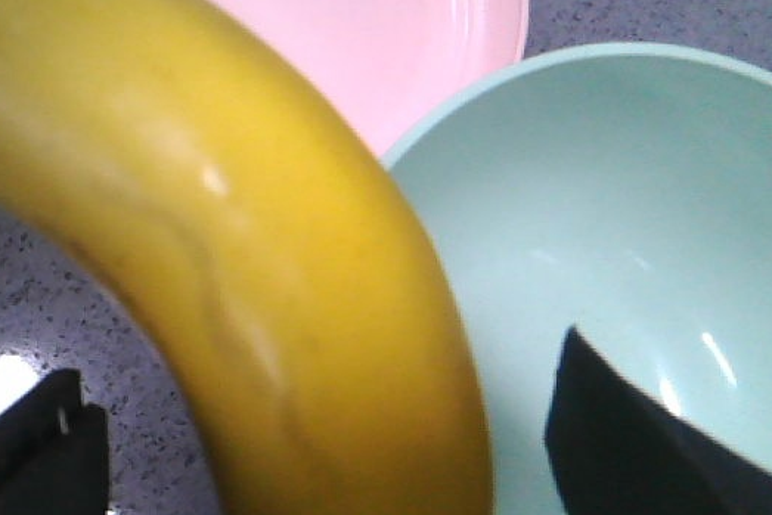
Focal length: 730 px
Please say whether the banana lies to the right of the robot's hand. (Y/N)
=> N
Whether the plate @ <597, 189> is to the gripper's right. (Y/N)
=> Y
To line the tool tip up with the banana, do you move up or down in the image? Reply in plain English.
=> Up from the camera's view.
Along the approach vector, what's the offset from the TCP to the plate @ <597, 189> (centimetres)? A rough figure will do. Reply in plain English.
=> About 13 cm along the axis.
